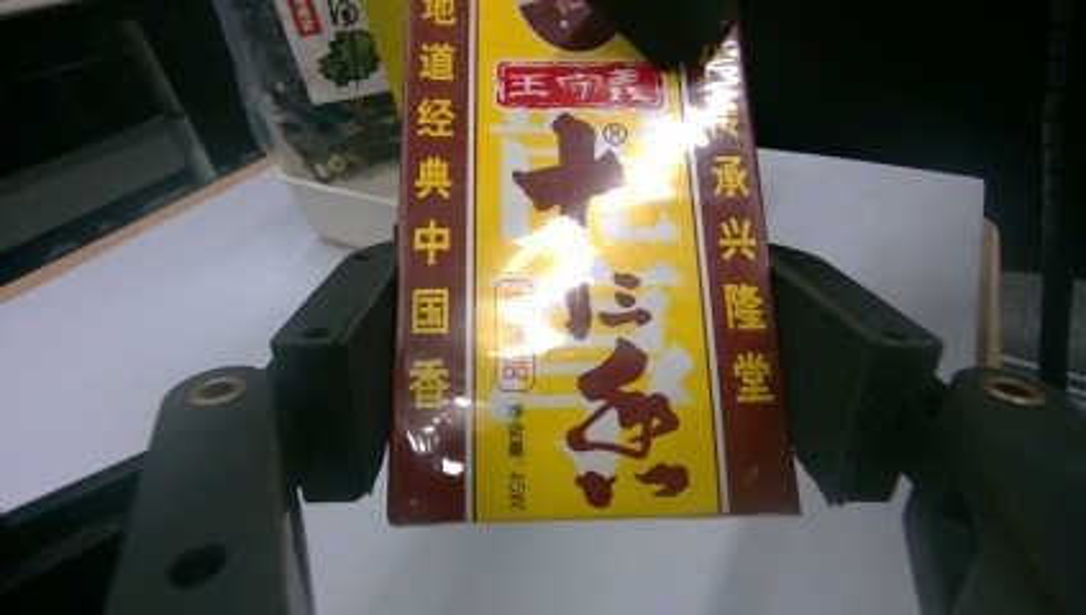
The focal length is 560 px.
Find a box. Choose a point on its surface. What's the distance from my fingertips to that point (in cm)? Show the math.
Where the fingertips would meet: pixel (567, 283), depth ≈ 10.8 cm
Box: pixel (590, 388), depth ≈ 7.4 cm
Ahead = object depth − fingertip depth = 7.4 − 10.8 = -3.4 cm
Right of the fingertips ≈ 0.2 cm
Down from the fingertips ≈ 1.5 cm
Distance = √(ahead² + right² + down²) = √((-3.4)² + 0.2² + 1.5²) = 3.7 cm
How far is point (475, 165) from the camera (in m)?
0.083
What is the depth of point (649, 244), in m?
0.080
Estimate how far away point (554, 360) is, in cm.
7.5
